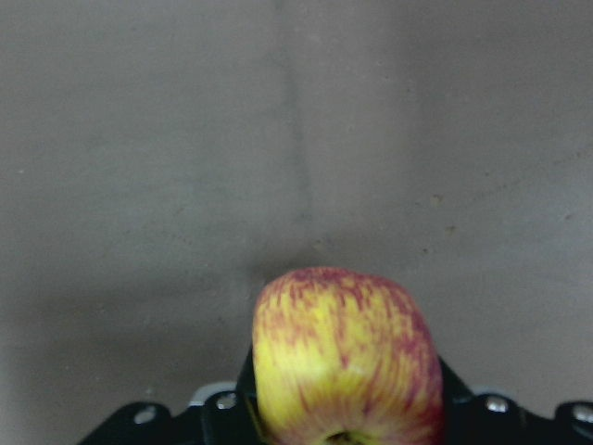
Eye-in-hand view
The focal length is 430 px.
Prompt: For this image, determine the depth of point [562, 57]. Round it.
Response: 16 cm

Prompt: what is distance of point [132, 189] to the camera
Round it.
Response: 16 cm

Prompt: Distance from point [162, 350] to point [467, 280]? Round it.
Response: 13 cm

Prompt: is point [162, 350] closer than 33 cm to the camera
(yes/no)
Response: yes

